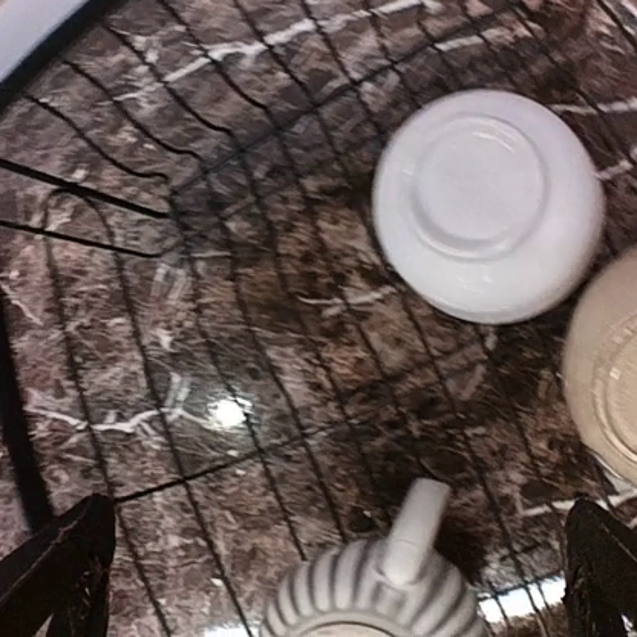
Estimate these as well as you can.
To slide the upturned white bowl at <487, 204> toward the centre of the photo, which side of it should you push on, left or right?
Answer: right
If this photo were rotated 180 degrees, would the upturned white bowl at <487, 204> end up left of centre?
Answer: yes
